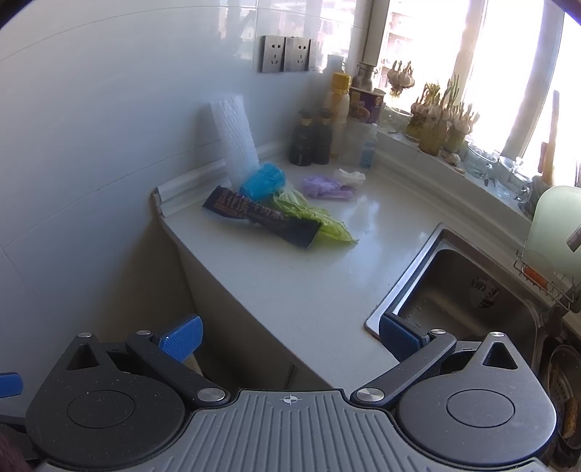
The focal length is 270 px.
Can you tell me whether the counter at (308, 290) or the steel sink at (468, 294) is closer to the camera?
The nearer one is the counter.
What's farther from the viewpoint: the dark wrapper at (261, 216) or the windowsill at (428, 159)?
The farther one is the windowsill.
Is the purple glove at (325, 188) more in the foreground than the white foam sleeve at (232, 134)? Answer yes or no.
No
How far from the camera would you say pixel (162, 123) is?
The depth is 422 mm.
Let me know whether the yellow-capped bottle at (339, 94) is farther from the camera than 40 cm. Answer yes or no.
Yes
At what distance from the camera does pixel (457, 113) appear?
The camera is 559 mm from pixel (457, 113).
